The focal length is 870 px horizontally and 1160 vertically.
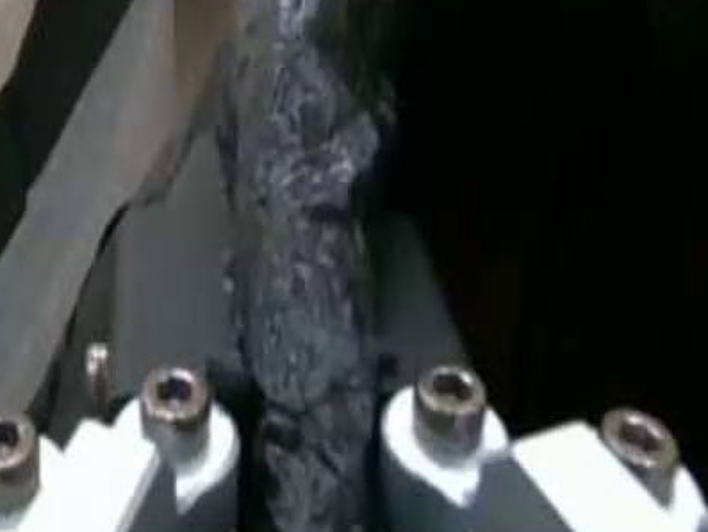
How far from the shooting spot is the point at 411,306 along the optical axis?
0.353ft

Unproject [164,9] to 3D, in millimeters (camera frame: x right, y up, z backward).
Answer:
(-169, 173, -759)

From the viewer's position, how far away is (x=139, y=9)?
688 millimetres

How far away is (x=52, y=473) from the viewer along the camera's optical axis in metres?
0.087

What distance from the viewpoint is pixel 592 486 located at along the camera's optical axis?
0.082 meters

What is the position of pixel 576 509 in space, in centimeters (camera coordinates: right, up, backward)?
(1.8, -1.5, -7.9)

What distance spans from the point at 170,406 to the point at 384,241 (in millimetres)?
35

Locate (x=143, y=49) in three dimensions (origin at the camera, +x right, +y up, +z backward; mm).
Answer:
(-166, 129, -669)

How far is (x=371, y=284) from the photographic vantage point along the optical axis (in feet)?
0.339

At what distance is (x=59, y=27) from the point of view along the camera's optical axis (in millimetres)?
522

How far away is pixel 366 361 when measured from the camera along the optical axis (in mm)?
97

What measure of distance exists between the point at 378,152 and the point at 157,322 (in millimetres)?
32

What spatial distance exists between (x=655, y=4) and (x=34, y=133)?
0.399 m

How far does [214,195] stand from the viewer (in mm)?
115

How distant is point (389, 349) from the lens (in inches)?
3.97
